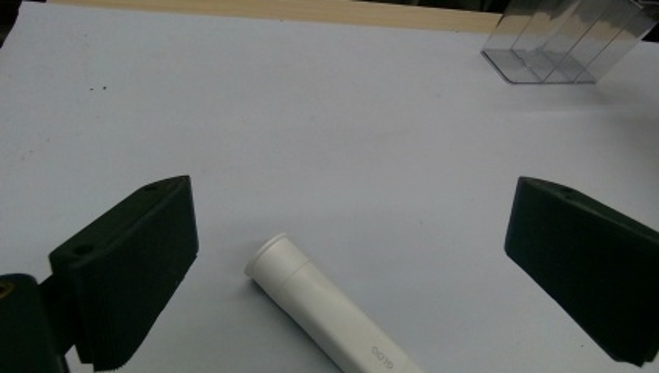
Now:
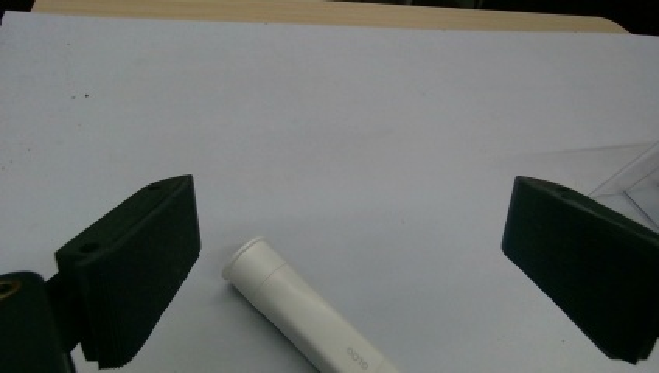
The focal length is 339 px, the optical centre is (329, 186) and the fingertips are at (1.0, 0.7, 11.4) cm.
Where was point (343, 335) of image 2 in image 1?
[368, 334]
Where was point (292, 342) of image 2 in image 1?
[315, 340]
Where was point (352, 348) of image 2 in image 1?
[376, 348]
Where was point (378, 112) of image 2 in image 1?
[393, 112]
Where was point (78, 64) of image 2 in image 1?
[95, 56]
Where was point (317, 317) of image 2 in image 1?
[342, 316]
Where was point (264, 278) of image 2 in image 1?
[289, 276]
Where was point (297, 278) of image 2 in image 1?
[321, 276]
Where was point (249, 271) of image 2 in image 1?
[273, 267]
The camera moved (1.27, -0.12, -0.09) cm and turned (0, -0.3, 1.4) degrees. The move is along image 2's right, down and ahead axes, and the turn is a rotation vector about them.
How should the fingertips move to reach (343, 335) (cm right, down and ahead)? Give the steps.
In image 1: (368, 334)
Lens distortion: small
With the camera's turn undone = (368, 334) rotated by (0, 0.3, -1.4) degrees = (373, 333)
Parallax in x = 373 − 343 = 30 px
Pixels from centre = 373 − 329 = 44 px
Depth = (focal length × move right − pixels from centre × move ahead) / parallax = (339 × 1.27 − 44 × (-0.09)) / 30 = (430.53 − (-3.96)) / 30 = 434.49 / 30 = 14.5 cm
Right of the camera = (x − centre x) × depth / focal length = (343 − 329) × 14.5 / 339 = 0.6 cm
Down from the camera = (y − centre y) × depth / focal length = (335 − 186) × 14.5 / 339 = 6.4 cm
From the fingertips = (right, down, depth) − fingertips = (0.6, 6.4, 14.5) − (1.0, 0.7, 11.4) = (-0.4, 5.7, 3.1) cm
Between the fingers? no
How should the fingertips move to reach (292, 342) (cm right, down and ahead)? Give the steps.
In image 1: (315, 340)
Lens distortion: small
With the camera's turn undone = (315, 340) rotated by (0, 0.3, -1.4) degrees = (321, 340)
Parallax in x = 321 − 292 = 29 px
Pixels from centre = 321 − 329 = -8 px
Depth = (focal length × move right − pixels from centre × move ahead) / parallax = (339 × 1.27 − (-8) × (-0.09)) / 29 = (430.53 − 0.72) / 29 = 429.81 / 29 = 14.8 cm
Right of the camera = (x − centre x) × depth / focal length = (292 − 329) × 14.8 / 339 = -1.6 cm
Down from the camera = (y − centre y) × depth / focal length = (342 − 186) × 14.8 / 339 = 6.8 cm
From the fingertips = (right, down, depth) − fingertips = (-1.6, 6.8, 14.8) − (1.0, 0.7, 11.4) = (-2.6, 6.1, 3.4) cm
Between the fingers? no
